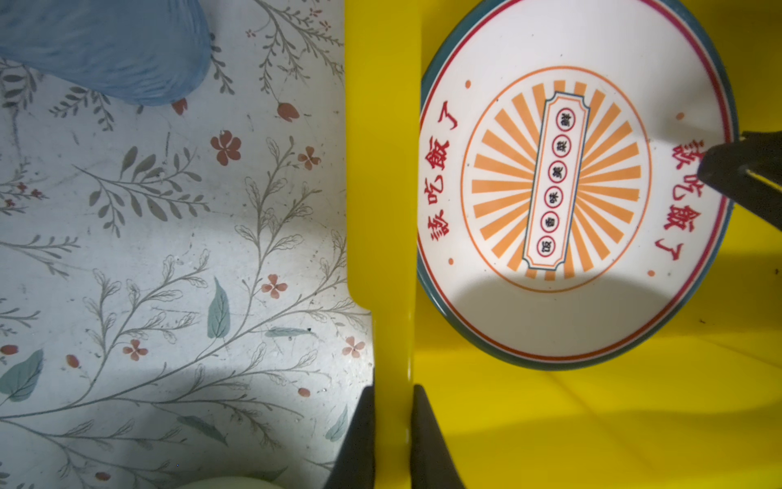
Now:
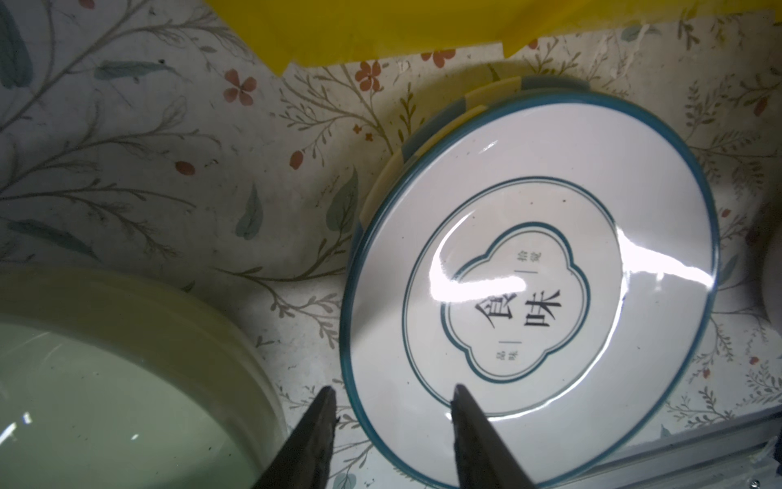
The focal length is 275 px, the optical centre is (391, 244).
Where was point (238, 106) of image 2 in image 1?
[349, 358]
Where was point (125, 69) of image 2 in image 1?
[285, 332]
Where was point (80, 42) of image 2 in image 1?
[263, 316]
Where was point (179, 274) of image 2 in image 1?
[279, 461]
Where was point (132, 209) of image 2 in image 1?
[261, 415]
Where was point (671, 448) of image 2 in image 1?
out of view
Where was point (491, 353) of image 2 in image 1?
out of view
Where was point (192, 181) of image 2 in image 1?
[306, 401]
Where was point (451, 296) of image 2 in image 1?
out of view
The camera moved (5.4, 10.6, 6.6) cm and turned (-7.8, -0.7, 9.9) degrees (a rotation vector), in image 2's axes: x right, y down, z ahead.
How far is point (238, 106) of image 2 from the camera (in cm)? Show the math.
Match in image 1: (349, 358)
Lens distortion: small, but non-square pixels can throw off triangulation
Depth ≈ 12.3 cm
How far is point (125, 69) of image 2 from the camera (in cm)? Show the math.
Match in image 1: (285, 332)
Lens distortion: small, but non-square pixels can throw off triangulation
Depth ≈ 11.4 cm
